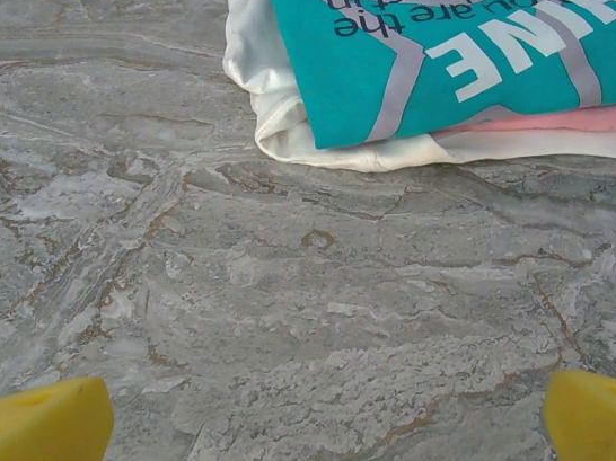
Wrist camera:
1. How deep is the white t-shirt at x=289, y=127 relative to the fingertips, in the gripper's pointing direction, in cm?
16 cm
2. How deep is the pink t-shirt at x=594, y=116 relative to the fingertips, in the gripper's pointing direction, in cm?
17 cm
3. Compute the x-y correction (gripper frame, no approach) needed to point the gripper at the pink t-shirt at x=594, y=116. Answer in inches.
right: 6 in, then up: 1 in
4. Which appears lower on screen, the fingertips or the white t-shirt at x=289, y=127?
the fingertips
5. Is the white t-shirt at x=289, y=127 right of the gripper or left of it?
left
